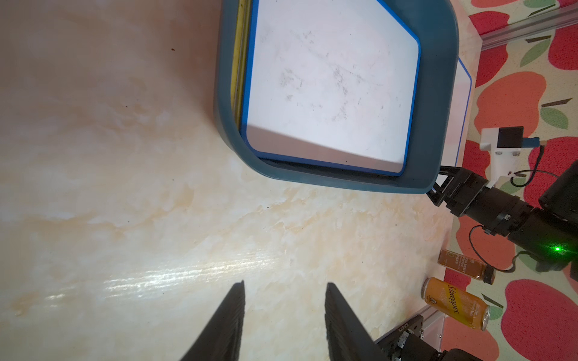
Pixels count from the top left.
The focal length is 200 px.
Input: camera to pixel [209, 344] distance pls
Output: ~6.1 centimetres.
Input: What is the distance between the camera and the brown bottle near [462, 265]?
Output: ~51.9 centimetres.
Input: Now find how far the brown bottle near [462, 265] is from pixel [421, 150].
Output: ~39.3 centimetres.
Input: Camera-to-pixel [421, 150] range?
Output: ~33.0 centimetres.
